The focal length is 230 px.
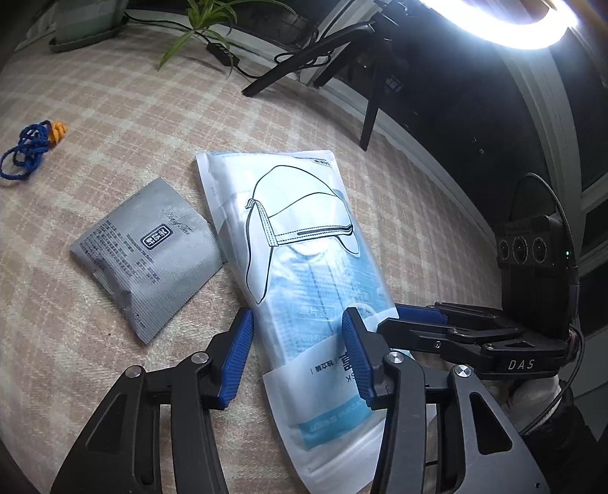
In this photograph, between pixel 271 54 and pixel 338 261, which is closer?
pixel 338 261

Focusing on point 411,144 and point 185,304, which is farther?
point 411,144

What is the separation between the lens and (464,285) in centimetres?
31.4

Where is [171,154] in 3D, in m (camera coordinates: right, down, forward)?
(-0.092, -0.070, 0.139)

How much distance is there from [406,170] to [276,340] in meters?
0.352

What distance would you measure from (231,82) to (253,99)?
0.039m

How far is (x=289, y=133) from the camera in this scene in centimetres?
21.7

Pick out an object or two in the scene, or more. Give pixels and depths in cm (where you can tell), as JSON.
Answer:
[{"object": "grey foil packet", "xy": [148, 254], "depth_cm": 10.2}, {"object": "ring light", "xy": [504, 26]}]

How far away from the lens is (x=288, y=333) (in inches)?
4.62

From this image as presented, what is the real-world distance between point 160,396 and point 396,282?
20.8 cm

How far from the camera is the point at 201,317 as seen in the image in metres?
0.113

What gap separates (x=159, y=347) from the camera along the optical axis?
9.5 cm

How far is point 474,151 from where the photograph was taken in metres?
0.389

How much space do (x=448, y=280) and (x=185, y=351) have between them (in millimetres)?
322

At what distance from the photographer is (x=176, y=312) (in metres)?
0.107

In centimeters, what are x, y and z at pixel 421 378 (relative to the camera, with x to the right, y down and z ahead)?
(4.1, 4.3, 6.3)

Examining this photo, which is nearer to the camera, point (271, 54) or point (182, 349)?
point (182, 349)

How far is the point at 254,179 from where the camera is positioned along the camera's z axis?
13.8 cm
